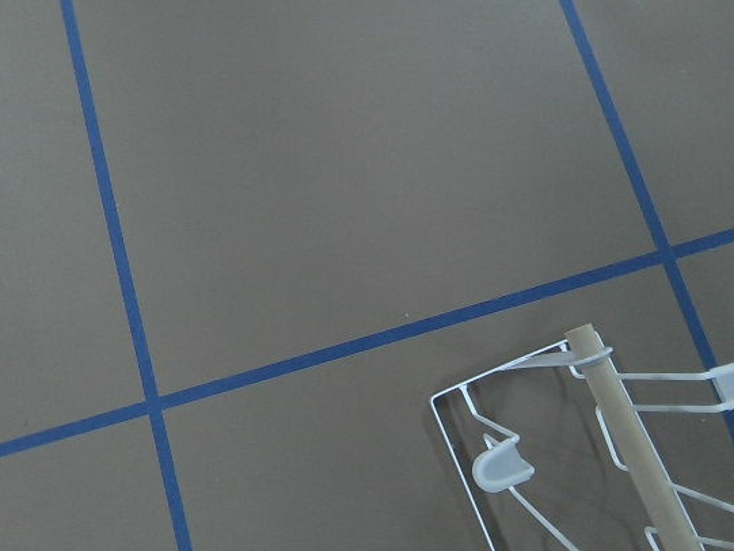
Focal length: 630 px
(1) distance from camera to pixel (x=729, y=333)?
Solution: About 18.6 in
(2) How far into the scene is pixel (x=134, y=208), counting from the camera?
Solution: About 19.6 in
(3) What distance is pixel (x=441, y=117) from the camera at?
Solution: About 19.9 in
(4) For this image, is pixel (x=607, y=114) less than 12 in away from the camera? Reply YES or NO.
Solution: NO
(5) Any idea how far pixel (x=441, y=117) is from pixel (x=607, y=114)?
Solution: About 5.1 in
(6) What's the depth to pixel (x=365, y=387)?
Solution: About 18.5 in
